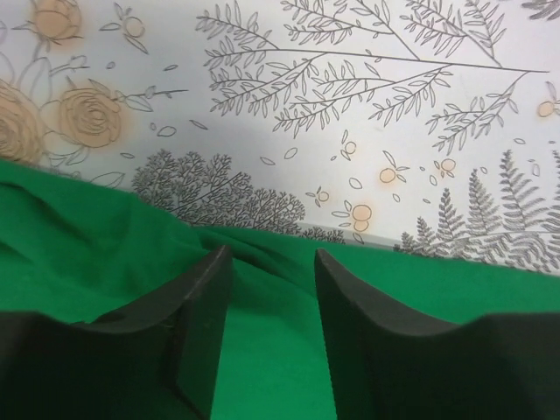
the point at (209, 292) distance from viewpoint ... 109 mm
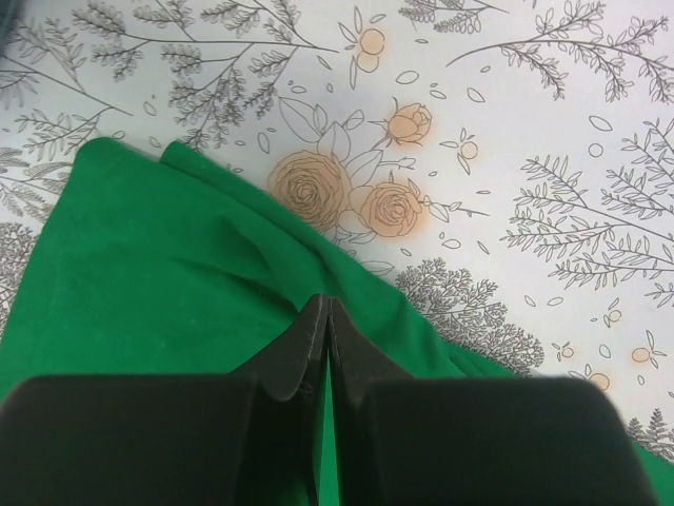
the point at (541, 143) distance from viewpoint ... 182 mm
